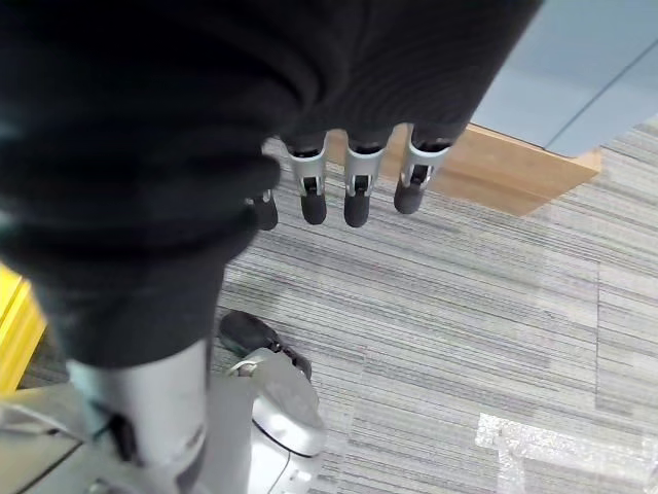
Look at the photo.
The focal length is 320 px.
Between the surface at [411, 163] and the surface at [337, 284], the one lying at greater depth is the surface at [337, 284].
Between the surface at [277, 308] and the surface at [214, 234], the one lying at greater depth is the surface at [277, 308].
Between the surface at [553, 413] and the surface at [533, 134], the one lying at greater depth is the surface at [553, 413].
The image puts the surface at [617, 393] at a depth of 24.7 inches.
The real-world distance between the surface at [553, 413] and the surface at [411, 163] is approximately 27.1 inches.
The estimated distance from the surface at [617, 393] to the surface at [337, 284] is 23.1 inches.
